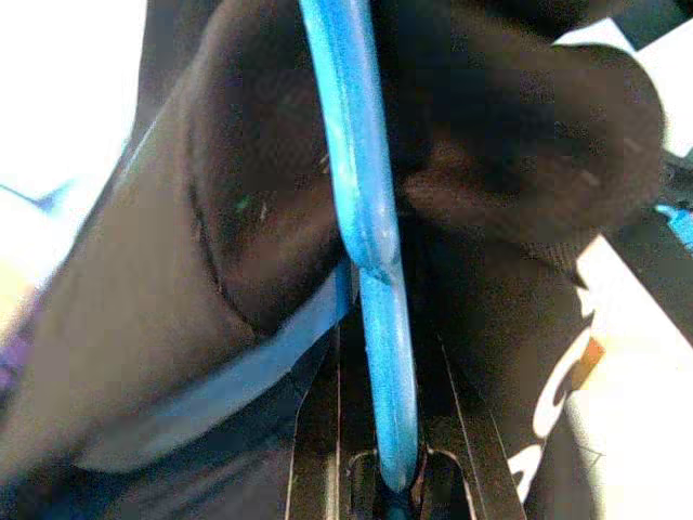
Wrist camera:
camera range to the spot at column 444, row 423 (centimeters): 6.8
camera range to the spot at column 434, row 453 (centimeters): 6.5
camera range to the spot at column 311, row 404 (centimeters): 7.0
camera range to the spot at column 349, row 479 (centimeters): 6.3
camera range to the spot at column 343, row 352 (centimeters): 7.5
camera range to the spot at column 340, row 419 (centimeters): 6.8
